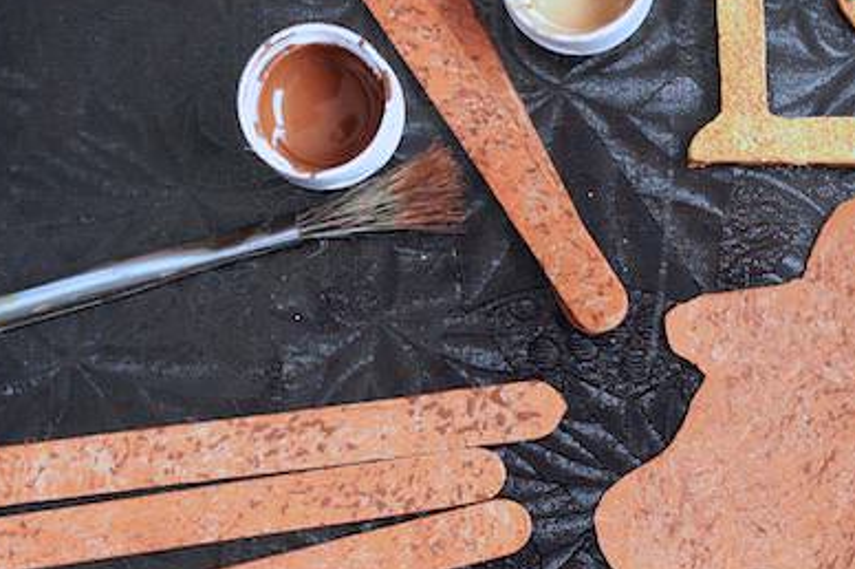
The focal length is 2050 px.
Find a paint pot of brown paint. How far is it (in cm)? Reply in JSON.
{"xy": [320, 106], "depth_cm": 35.7}
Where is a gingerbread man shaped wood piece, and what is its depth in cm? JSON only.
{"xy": [812, 435], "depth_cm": 35.6}
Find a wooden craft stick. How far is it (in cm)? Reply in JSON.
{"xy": [245, 448], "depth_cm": 35.4}
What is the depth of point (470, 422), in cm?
35.5
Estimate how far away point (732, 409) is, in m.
0.356
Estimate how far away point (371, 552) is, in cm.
35.2
